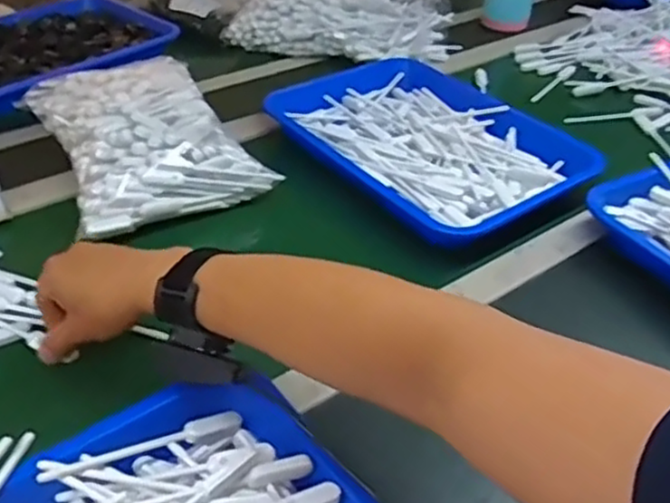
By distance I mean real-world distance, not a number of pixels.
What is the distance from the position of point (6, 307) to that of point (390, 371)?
39.3 cm

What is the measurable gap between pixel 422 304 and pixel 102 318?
0.257 m

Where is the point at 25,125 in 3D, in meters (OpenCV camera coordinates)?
(-0.372, -0.152, 0.814)

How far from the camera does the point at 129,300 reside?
1.689ft

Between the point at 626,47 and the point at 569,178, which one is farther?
the point at 626,47

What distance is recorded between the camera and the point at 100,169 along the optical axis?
709mm

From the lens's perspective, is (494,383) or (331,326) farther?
(331,326)

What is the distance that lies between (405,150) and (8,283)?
17.87 inches

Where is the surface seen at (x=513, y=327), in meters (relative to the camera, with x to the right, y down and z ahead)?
(0.095, 0.039, 0.382)

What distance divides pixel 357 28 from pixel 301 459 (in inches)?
29.07

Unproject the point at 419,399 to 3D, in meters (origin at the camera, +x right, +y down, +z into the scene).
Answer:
(0.046, 0.079, 0.395)

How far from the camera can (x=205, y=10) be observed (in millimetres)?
1174

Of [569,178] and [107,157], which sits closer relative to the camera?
[107,157]

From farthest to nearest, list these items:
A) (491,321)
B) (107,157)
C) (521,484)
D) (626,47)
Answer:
(626,47) → (107,157) → (491,321) → (521,484)

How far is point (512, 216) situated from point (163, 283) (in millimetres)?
392

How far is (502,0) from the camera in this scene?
3.907 ft

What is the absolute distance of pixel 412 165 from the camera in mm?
801

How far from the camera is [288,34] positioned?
3.474 ft

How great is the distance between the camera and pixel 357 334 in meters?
0.411

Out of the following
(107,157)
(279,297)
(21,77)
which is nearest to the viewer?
(279,297)

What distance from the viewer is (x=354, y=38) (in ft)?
3.392

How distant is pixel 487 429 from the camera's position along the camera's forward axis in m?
0.370

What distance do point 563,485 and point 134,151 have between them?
20.86 inches
